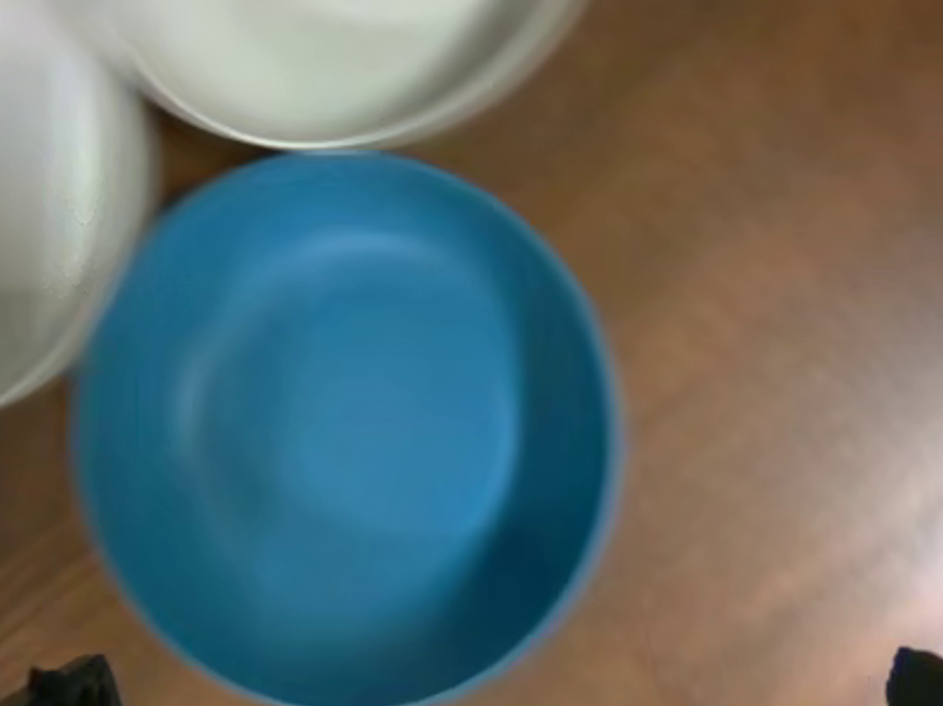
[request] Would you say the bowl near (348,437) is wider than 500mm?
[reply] No
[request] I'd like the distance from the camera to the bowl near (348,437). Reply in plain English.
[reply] Maybe 318mm.
